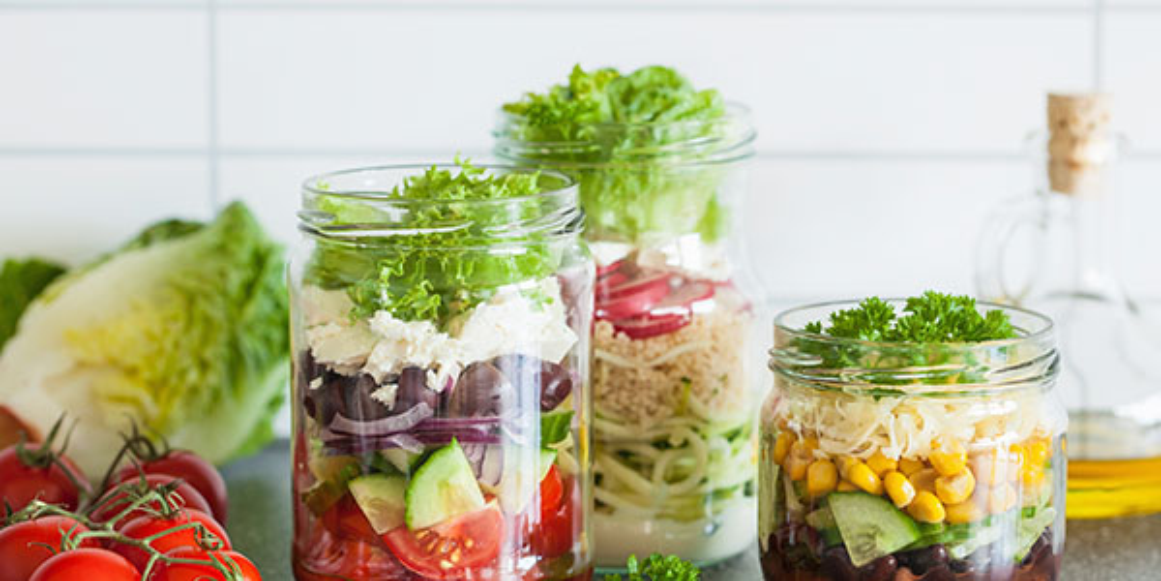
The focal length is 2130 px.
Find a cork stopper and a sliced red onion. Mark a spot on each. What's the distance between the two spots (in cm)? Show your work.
Cork stopper: at (1078, 140), depth: about 77.7 cm
Sliced red onion: at (382, 423), depth: about 63.7 cm
Offset across the image: about 25.9 cm
Depth offset = 77.7 - 63.7 = 14.0 cm
Total distance = sqrt(offset across the image^2 + depth offset^2) = sqrt(25.9^2 + 14.0^2) = 29.4 cm
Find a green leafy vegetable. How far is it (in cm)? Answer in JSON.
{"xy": [436, 244], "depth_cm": 63.5}
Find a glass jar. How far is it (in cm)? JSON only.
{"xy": [666, 330], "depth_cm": 70.6}
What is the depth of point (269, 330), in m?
0.884
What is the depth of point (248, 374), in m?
0.873
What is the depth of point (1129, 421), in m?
0.806
